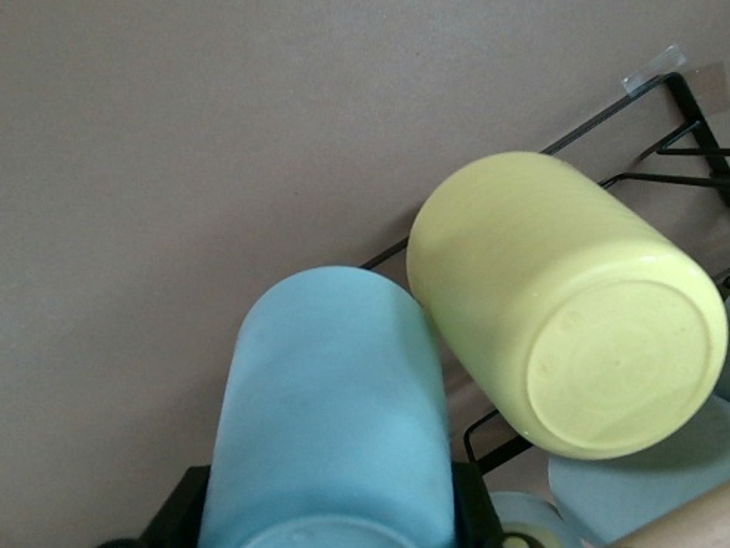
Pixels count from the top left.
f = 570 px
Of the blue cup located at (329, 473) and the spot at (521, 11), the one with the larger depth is the spot at (521, 11).
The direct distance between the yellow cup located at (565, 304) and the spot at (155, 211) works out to 8.5 inches.
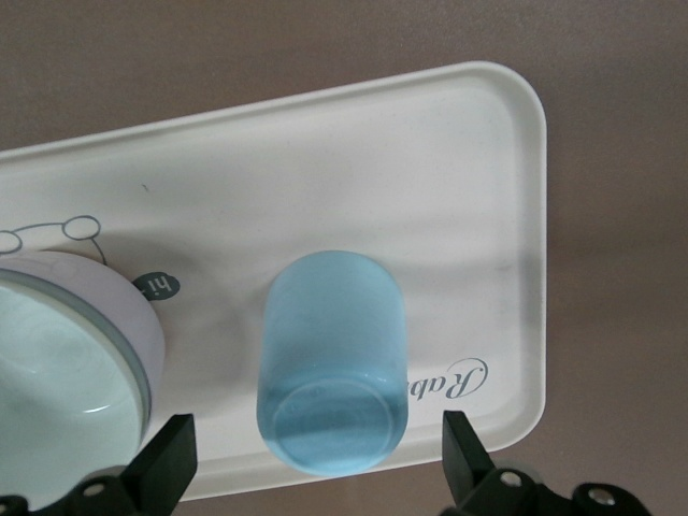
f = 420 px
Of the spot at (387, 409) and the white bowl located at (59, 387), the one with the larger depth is the white bowl located at (59, 387).
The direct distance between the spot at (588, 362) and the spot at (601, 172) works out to 4.5 inches.
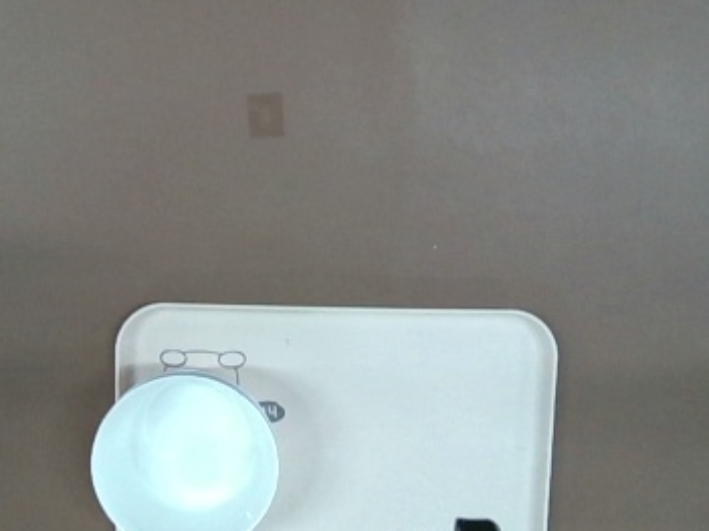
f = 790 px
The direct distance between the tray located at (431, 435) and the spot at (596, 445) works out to 4.7 inches.
